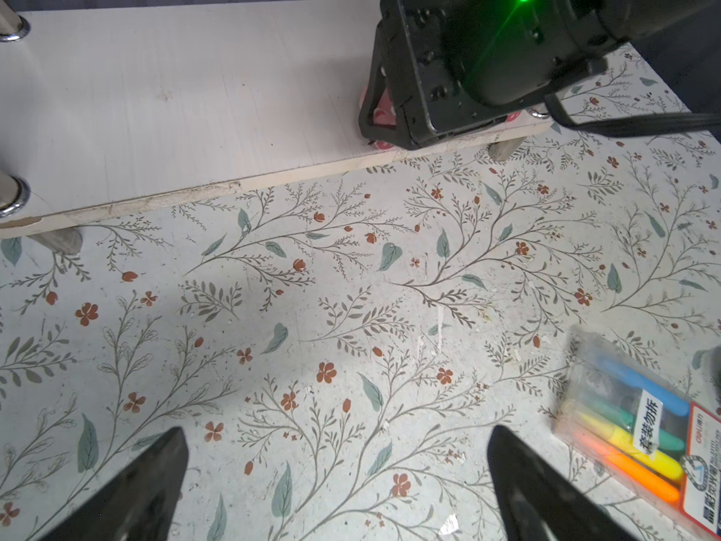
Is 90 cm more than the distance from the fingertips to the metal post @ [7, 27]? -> yep
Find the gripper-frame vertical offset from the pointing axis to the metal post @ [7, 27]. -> up: 14.2 cm
